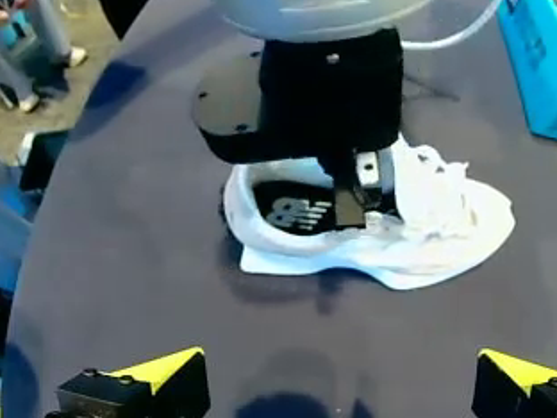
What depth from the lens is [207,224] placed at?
40.4 centimetres

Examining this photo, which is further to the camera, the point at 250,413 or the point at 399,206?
the point at 250,413

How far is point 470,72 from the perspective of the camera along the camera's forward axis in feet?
1.588

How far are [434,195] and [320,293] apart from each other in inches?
5.82

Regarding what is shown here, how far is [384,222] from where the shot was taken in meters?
0.280

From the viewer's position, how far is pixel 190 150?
0.446 metres

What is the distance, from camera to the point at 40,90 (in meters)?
1.605

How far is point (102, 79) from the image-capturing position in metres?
0.516

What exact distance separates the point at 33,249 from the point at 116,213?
13.3 cm

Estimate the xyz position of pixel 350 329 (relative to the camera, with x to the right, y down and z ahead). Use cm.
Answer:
(6.8, 11.7, 34.7)

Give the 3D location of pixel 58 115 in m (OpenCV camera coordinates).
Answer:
(-1.052, -0.434, 1.514)

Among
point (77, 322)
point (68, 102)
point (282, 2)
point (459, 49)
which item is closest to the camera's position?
point (282, 2)

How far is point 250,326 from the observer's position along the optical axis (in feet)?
1.166

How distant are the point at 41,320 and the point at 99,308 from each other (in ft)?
0.284

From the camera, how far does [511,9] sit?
48.6cm

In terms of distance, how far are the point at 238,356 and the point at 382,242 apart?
0.176m

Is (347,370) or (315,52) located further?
(347,370)

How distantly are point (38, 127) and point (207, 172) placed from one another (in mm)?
1556

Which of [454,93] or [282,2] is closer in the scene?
[282,2]

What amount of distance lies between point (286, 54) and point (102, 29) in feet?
6.892

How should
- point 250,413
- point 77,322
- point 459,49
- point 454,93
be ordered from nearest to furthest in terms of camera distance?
point 250,413, point 77,322, point 454,93, point 459,49

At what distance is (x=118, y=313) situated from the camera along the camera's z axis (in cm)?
36.7

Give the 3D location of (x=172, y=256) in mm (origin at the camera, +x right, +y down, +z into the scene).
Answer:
(-115, 49, 391)
